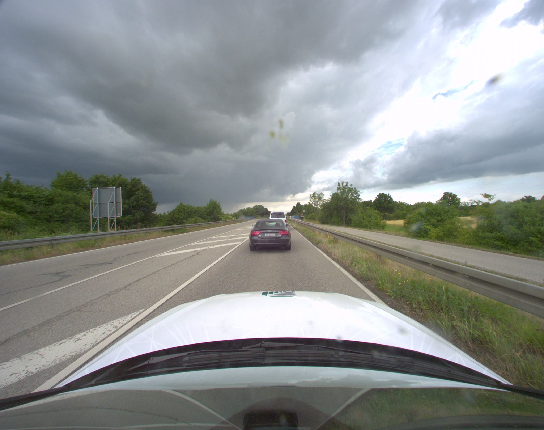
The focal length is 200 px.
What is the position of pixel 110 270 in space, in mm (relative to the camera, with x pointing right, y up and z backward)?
(-4817, -1623, -5947)

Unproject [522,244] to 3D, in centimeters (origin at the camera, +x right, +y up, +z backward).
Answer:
(955, -118, -789)

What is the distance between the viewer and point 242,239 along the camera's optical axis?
1372 cm

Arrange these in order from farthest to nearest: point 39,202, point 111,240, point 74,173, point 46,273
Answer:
point 74,173, point 39,202, point 111,240, point 46,273

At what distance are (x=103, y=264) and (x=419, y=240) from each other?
589 inches

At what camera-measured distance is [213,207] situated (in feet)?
136

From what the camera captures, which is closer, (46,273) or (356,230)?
(46,273)

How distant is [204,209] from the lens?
40.2 meters

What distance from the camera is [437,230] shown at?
1147cm

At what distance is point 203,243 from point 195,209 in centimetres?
2897

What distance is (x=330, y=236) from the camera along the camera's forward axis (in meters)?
9.48

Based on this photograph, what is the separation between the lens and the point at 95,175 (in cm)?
2783

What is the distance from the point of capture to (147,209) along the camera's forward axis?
97.0 ft

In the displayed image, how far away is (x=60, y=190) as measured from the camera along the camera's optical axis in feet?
65.8

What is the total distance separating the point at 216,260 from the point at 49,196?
22.8m

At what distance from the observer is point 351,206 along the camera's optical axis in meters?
26.3

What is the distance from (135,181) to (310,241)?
2799 centimetres

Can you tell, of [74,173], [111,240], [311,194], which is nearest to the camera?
[111,240]

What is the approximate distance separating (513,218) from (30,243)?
775 inches

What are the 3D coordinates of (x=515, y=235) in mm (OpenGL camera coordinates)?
(9332, -820, -7910)

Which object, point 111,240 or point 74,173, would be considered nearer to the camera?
point 111,240

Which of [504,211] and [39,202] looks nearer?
[504,211]

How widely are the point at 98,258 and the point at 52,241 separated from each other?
308 cm
